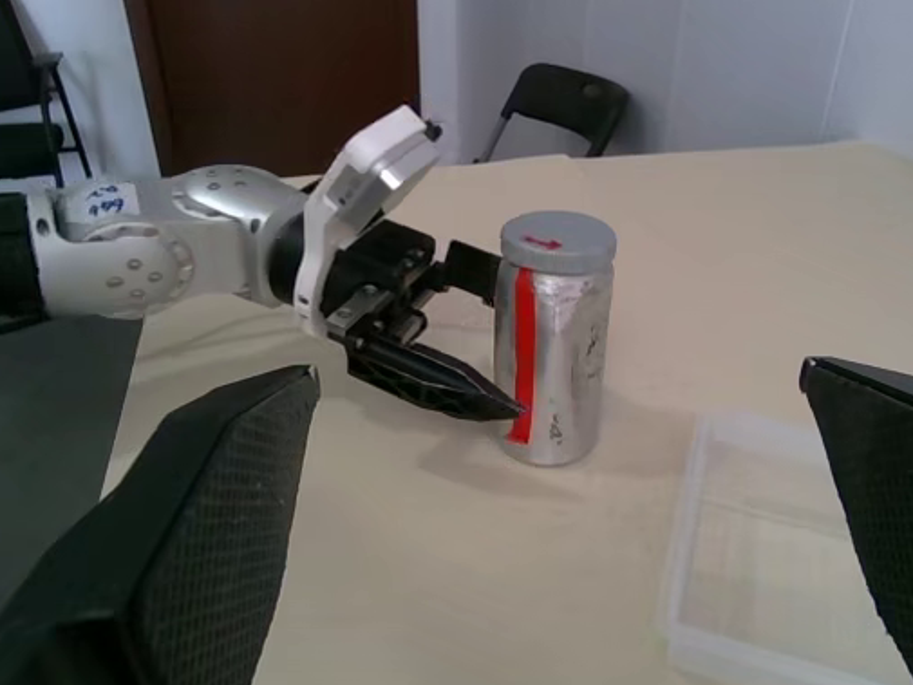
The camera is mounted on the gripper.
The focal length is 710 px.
[INFO] length estimate for the jar (centimetres): 11.7
[INFO] the jar width estimate (centimetres): 5.0
